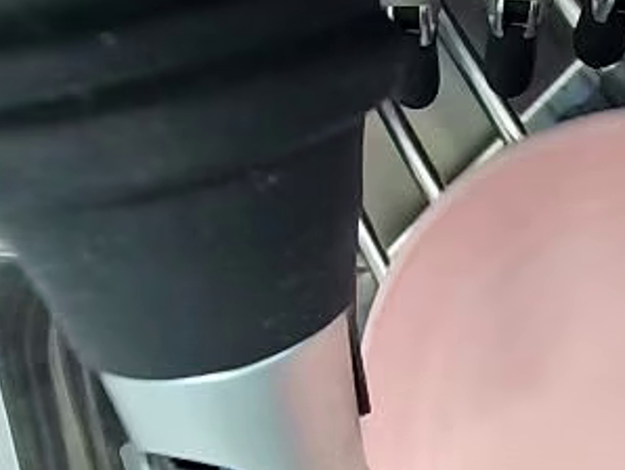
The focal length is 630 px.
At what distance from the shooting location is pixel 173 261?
5.8cm

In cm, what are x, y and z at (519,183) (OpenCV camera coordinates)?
(4.8, -1.2, 14.4)

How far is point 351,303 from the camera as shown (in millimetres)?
70

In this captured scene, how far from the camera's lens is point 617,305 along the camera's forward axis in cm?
15.3

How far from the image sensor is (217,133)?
51mm

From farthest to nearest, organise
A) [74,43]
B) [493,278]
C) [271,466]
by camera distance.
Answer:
[493,278] > [271,466] > [74,43]

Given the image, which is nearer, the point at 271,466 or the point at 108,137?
the point at 108,137

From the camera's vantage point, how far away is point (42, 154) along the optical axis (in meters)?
0.051

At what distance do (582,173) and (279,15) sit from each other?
10.8 cm

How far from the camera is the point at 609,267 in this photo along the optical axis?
0.148 meters

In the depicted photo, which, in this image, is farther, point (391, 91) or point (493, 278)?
point (493, 278)

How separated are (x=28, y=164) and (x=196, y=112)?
0.042 feet

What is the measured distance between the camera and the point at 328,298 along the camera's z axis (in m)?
0.065

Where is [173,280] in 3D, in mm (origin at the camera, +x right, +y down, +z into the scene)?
(-12, 4, 59)

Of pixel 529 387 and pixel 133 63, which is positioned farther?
pixel 529 387

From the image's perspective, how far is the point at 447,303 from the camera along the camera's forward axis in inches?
6.40

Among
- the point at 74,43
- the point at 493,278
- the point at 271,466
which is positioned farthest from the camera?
the point at 493,278

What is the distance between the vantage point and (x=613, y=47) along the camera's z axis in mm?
135

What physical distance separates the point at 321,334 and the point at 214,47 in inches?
1.21

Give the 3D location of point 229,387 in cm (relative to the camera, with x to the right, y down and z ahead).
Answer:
(-0.8, 1.5, 6.6)

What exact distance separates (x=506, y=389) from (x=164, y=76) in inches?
5.70
